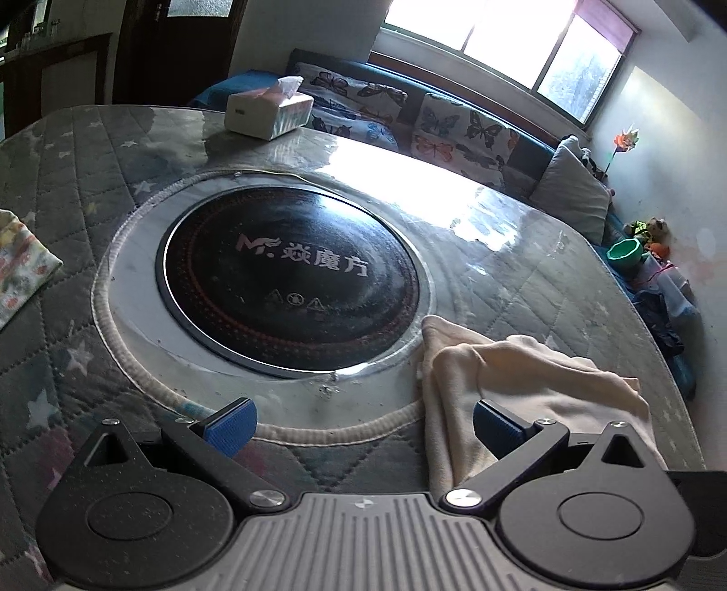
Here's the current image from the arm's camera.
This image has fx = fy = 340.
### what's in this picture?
a gripper's view of a table with a quilted grey cover, with a round black cooktop set in the middle, a crumpled cream cloth and a tissue box on it.

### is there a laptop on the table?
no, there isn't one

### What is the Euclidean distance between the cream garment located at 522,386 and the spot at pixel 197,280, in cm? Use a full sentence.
The direct distance between the cream garment located at 522,386 and the spot at pixel 197,280 works out to 24.5 centimeters.

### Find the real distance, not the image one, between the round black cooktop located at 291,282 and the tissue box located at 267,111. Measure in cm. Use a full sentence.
Measured point to point, the round black cooktop located at 291,282 and the tissue box located at 267,111 are 28.5 centimeters apart.

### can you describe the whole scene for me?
a black gripper with blue-tipped fingers reaches over a table covered in star-patterned quilted fabric, with a shiny black round cooktop built in. a cream cloth lies near the gripper, a tissue box sits at the far edge, and part of a floral cloth shows on the left. behind the table there's a blue seat with butterfly-print cushions under a bright window.

